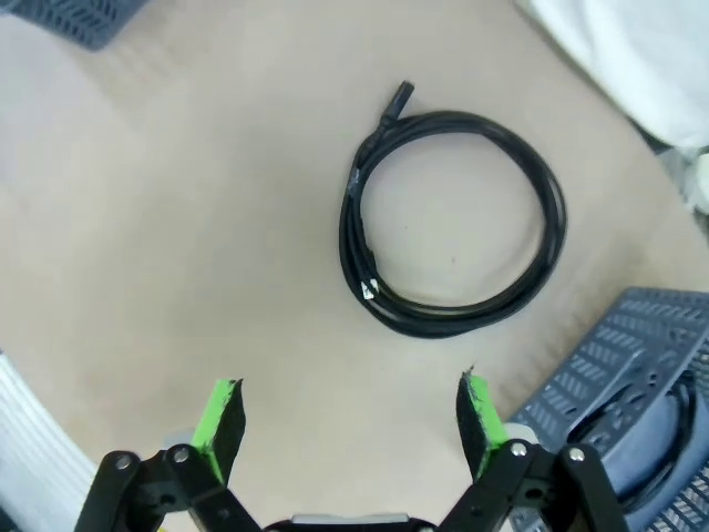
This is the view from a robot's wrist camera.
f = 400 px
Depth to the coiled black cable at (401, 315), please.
290 mm

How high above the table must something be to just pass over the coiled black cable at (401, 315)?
16 mm

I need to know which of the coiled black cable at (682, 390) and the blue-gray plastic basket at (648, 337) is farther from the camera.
the coiled black cable

